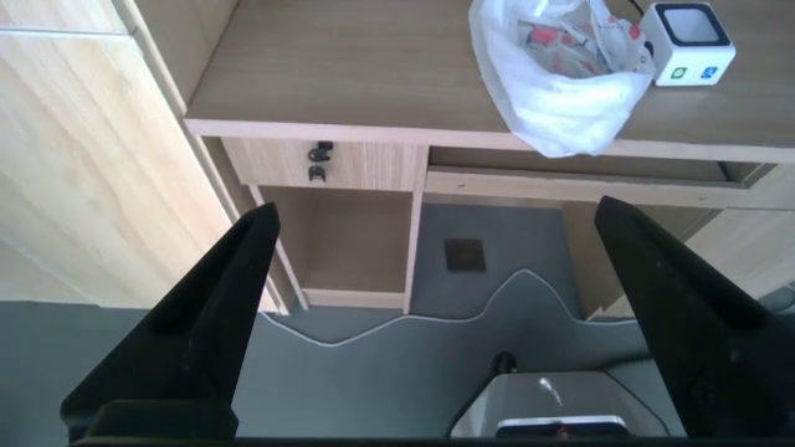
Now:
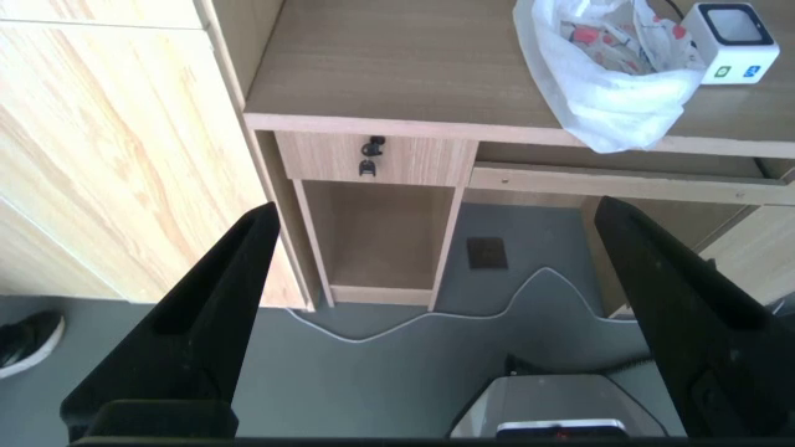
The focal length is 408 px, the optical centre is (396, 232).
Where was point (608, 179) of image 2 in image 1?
[565, 183]
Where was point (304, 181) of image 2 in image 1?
[261, 187]
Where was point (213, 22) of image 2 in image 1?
[140, 27]
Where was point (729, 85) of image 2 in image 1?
[687, 86]
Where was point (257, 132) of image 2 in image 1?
[204, 138]
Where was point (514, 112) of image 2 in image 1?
[463, 116]
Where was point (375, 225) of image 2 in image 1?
[349, 227]
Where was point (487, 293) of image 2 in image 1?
[463, 296]
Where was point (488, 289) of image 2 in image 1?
[465, 292]
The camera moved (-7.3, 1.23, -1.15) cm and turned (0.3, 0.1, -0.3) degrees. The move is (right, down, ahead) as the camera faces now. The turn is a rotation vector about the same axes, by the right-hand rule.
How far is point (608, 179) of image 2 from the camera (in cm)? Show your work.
In image 1: (565, 183)
Lens distortion: small
With the camera's turn undone = (565, 183) rotated by (-0.3, -0.1, 0.3) degrees = (564, 186)
Shift in x = 564 - 608 = -44 px
Pixels from centre = 564 - 396 = 168 px
Depth = (focal length * move right - pixels from centre * move ahead) / shift = (408 * (-7.3) - 168 * (-1.15)) / (-44) = (-2978.4 - (-193.2)) / (-44) = -2785.2 / (-44) = 63.3 cm
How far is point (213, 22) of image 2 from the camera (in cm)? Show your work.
In image 1: (140, 27)
Lens distortion: small
With the camera's turn undone = (140, 27) rotated by (-0.3, -0.1, 0.3) degrees = (141, 28)
Shift in x = 141 - 213 = -72 px
Pixels from centre = 141 - 396 = -255 px
Depth = (focal length * move right - pixels from centre * move ahead) / shift = (408 * (-7.3) - (-255) * (-1.15)) / (-72) = (-2978.4 - 293.25) / (-72) = -3271.65 / (-72) = 45.4 cm
